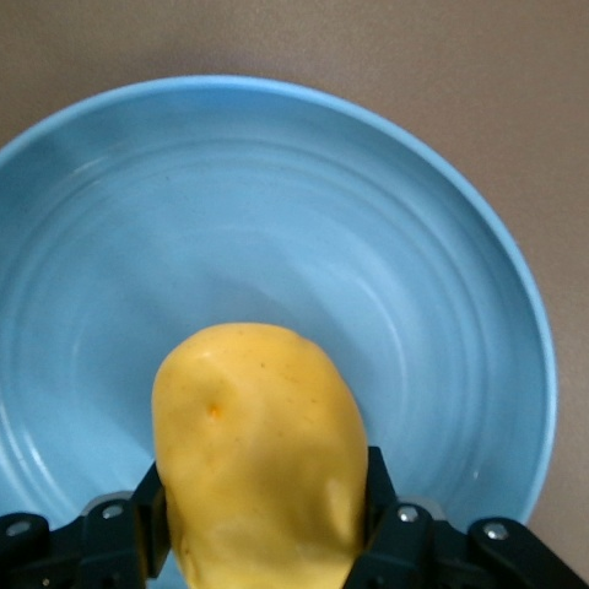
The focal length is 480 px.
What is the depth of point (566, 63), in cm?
14.2
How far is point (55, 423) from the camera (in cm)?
16.2
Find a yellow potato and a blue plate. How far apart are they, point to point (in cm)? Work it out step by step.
Yellow potato: at (261, 441), depth ≈ 11.3 cm
Blue plate: at (166, 209), depth ≈ 14.5 cm
Difference in the image plane ≈ 6.9 cm
Depth difference = 14.5 - 11.3 = 3.2 cm
Distance = √(difference in the image plane² + depth difference²) = √(6.9² + 3.2²) = 7.6 cm
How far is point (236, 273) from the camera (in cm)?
15.1
